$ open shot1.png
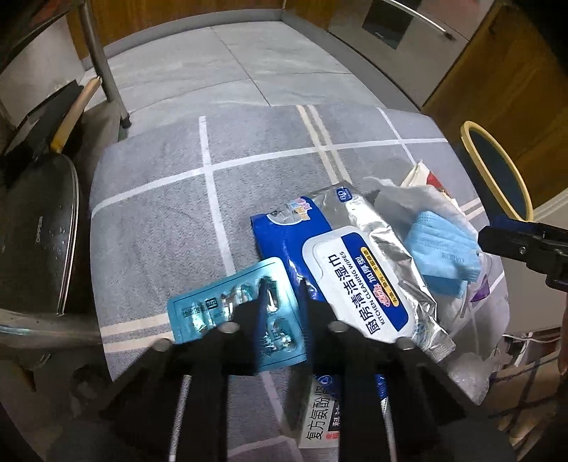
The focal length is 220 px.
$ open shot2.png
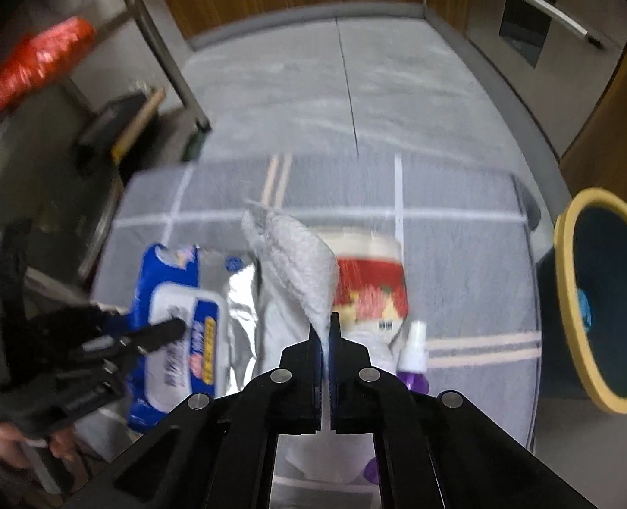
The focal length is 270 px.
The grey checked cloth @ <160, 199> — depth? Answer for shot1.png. 17.0 centimetres
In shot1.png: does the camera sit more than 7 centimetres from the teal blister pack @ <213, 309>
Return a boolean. true
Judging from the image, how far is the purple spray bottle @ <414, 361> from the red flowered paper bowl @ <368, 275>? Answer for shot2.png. 7.0 centimetres
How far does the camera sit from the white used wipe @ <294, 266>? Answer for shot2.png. 12.0 centimetres
